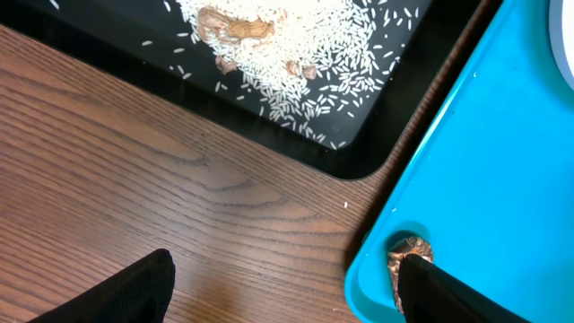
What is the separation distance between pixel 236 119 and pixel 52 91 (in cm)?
12.7

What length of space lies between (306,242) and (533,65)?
0.695 ft

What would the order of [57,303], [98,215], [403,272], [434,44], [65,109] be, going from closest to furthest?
[403,272] → [434,44] → [65,109] → [98,215] → [57,303]

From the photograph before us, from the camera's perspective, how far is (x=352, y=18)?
0.19 m

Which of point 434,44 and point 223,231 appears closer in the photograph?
point 434,44

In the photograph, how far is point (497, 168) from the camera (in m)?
0.23

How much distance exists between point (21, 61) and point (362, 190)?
0.25 metres

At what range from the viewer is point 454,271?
256mm

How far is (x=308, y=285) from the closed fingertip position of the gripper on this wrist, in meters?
0.18

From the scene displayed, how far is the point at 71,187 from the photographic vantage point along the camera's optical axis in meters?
0.22

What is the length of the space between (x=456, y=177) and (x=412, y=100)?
3.62 inches

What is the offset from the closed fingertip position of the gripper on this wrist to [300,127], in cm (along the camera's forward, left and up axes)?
(11.6, -1.0, 5.9)

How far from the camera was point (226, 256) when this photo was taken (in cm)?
24.2

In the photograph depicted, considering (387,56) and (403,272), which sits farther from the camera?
(387,56)

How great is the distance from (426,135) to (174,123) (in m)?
0.18

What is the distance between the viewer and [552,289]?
0.27 m

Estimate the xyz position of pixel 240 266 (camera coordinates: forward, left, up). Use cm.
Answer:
(24.5, 4.0, -8.7)

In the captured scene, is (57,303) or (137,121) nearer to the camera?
(137,121)

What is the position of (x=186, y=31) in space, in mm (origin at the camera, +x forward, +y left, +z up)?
(189, 66, 86)

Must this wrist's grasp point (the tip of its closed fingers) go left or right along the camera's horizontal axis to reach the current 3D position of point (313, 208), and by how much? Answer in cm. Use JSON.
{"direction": "right", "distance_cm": 2.1}

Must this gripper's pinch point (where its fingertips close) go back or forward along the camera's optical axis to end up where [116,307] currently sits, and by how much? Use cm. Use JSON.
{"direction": "back", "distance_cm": 3.1}

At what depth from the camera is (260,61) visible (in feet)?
0.65

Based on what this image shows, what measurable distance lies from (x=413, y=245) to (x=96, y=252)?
0.26 m

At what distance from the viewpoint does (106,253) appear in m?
0.24

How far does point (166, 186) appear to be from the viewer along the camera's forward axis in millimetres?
221

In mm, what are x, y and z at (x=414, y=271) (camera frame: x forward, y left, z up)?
(85, -37, -32)

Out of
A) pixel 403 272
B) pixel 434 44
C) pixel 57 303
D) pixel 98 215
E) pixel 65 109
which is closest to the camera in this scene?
pixel 403 272
